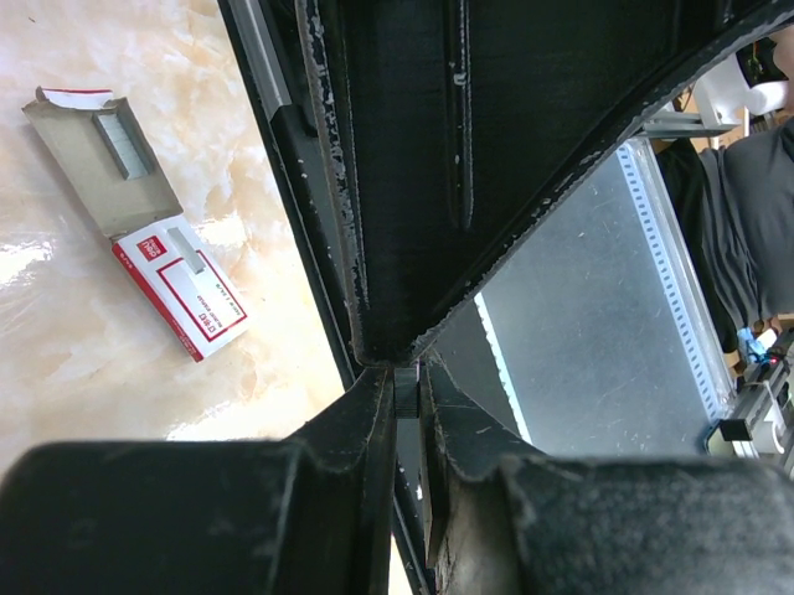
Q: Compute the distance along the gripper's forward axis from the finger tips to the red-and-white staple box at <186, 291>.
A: About 72 mm
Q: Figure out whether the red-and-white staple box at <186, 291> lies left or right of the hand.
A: Left
